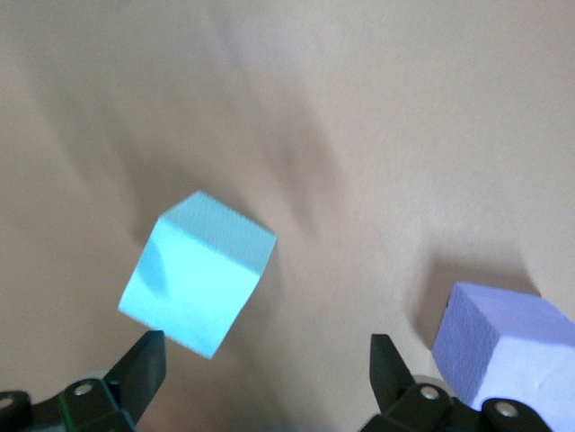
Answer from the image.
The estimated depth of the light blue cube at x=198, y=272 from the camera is 17 cm.
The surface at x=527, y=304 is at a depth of 21 cm.
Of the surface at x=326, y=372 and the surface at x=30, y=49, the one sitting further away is the surface at x=326, y=372.
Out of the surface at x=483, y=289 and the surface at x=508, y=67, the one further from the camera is the surface at x=483, y=289.
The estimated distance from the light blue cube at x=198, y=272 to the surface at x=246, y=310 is 8 cm.
